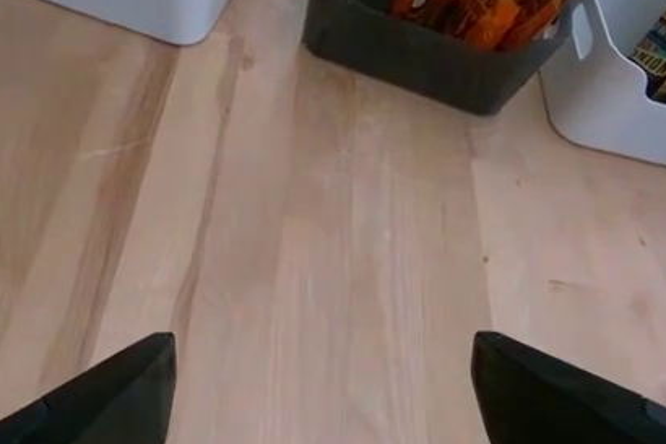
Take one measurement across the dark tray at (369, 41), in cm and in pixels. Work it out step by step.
Real size ≈ 18.2 cm
Opposite edges: (306, 16), (540, 67)
Apparent size = √((540 − 306)² + (67 − 16)²) = 239 px
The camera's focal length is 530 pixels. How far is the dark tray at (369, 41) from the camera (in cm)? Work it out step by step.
Distance from the camera = focal length × real size / apparent size = 530 × 18.2 / 239 = 40.4 cm
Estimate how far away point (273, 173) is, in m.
0.365
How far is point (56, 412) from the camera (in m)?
0.071
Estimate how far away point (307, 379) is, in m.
0.294
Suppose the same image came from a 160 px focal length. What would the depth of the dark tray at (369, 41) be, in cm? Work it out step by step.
Distance from the camera = focal length × real size / apparent size = 160 × 18.2 / 239 = 12.2 cm
